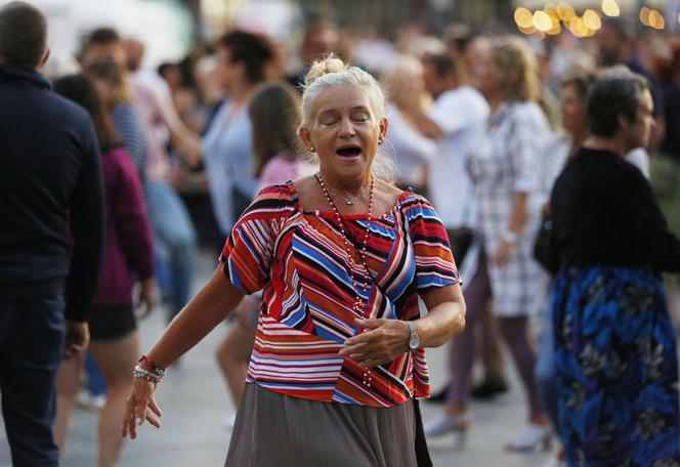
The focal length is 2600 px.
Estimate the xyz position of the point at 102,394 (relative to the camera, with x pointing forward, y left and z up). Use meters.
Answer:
(16.12, 1.47, -1.00)

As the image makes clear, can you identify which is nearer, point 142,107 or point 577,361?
point 577,361

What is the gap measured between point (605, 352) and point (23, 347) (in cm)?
248

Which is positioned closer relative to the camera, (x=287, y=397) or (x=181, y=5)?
(x=287, y=397)

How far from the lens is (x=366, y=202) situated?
291 inches

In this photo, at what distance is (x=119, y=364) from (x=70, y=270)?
1542mm

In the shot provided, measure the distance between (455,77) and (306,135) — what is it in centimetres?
1157

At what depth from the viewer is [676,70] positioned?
2222cm

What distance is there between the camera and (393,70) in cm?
1734

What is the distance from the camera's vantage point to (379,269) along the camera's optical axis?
715cm

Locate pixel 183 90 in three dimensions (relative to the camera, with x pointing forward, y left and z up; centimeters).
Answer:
(2877, 172, 158)

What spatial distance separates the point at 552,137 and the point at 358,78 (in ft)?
20.4

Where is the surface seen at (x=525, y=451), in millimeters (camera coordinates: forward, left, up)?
(14062, -1003, -1175)

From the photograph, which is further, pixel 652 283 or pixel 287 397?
pixel 652 283

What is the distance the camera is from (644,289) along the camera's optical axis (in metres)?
10.4

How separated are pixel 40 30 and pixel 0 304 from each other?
113 centimetres

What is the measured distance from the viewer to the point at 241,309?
502 inches

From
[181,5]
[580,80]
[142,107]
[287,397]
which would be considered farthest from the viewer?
[181,5]

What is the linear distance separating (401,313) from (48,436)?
8.39 feet

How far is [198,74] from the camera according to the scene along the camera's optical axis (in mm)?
31641

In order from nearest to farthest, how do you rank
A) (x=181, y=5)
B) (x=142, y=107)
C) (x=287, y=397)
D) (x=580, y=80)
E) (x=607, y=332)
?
(x=287, y=397), (x=607, y=332), (x=580, y=80), (x=142, y=107), (x=181, y=5)

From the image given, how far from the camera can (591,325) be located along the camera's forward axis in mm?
10445

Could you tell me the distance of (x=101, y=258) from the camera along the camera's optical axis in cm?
1030
